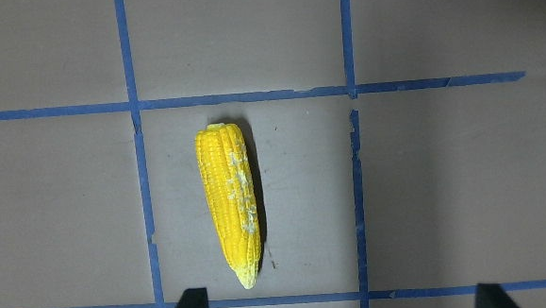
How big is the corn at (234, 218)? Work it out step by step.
Actual span ≈ 18.6 cm
Opposite edges: (215, 124), (248, 288)
Apparent span = sqrt((248 - 215)^2 + (288 - 124)^2) = 167 px
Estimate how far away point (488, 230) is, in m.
0.490
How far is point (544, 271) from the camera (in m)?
0.495
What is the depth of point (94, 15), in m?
0.464
